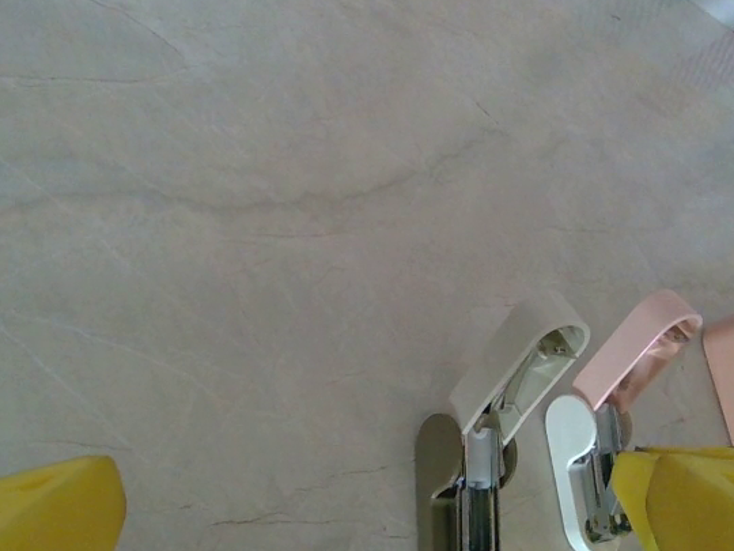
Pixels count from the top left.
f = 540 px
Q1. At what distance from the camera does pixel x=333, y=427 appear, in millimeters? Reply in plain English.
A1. The camera is separated from pixel x=333, y=427 by 185 millimeters.

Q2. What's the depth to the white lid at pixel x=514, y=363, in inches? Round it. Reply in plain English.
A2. The depth of the white lid at pixel x=514, y=363 is 6 inches.

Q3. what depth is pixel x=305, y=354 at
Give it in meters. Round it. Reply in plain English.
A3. Pixel x=305, y=354 sits 0.19 meters from the camera.

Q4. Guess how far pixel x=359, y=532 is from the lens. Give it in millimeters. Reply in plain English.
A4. From the lens, pixel x=359, y=532 is about 176 millimeters away.

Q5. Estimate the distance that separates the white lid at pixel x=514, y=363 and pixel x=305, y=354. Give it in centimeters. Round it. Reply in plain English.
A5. The estimated distance from pixel x=305, y=354 to the white lid at pixel x=514, y=363 is 7 centimeters.

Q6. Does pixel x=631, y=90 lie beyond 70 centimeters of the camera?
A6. No.

